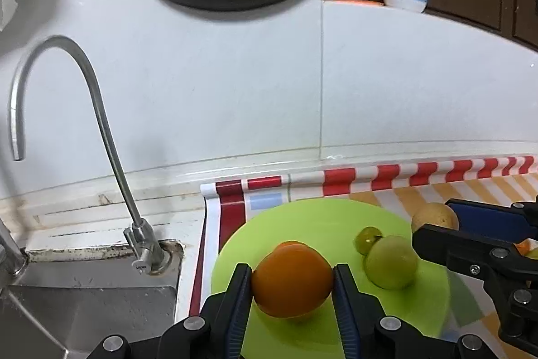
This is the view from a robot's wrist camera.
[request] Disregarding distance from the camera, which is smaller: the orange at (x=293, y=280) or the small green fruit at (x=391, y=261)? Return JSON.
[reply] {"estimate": "orange"}
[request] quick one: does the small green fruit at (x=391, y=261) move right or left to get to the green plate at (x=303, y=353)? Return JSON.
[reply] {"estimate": "left"}
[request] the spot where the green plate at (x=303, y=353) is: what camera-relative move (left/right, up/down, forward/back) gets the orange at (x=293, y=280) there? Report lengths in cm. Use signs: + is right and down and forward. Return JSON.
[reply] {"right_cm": 0.8, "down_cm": 8.3, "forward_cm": 7.9}
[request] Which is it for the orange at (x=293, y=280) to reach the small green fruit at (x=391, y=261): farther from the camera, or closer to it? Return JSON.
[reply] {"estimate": "farther"}
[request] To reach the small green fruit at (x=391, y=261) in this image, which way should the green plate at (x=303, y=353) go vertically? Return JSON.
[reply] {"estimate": "up"}
